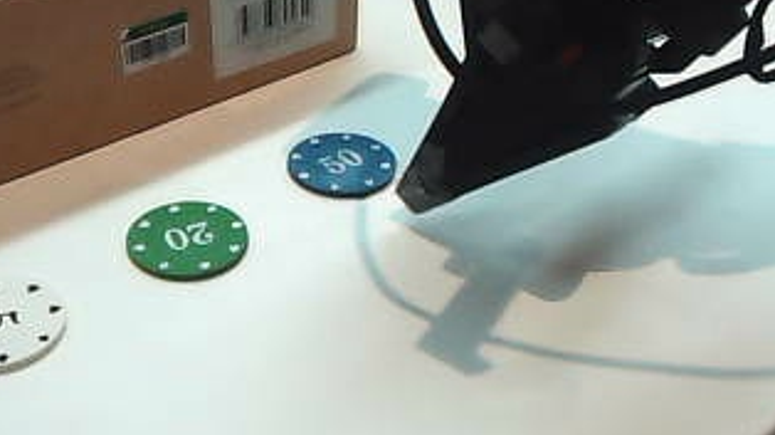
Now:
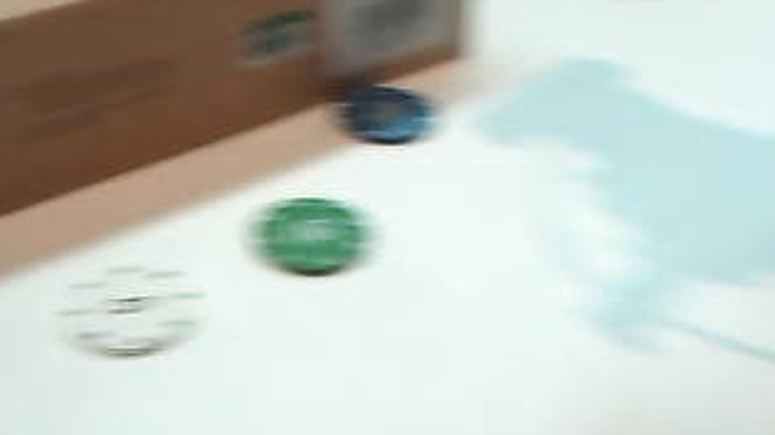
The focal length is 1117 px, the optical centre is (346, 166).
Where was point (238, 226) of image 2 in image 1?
[111, 234]
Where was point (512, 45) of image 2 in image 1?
[397, 42]
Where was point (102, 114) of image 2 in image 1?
out of view
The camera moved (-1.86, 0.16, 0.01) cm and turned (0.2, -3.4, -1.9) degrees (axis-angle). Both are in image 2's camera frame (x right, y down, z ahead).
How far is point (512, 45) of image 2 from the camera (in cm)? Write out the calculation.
Match in image 1: (397, 42)
Lens distortion: small
Corrected for the turn = (397, 42) rotated by (-0.2, 3.4, 1.9) degrees = (468, 48)
Shift in x = 468 − 512 = -44 px
Pixels from centre = 468 − 346 = 122 px
Depth = (focal length × move right − pixels from centre × move ahead) / shift = (1117 × (-1.86) − 122 × 0.01) / (-44) = (-2077.62 − 1.22) / (-44) = -2078.84 / (-44) = 47.2 cm
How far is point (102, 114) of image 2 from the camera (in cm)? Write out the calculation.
Match in image 1: out of view, so can't triangulate
Estimated depth ≈ 36.9 cm
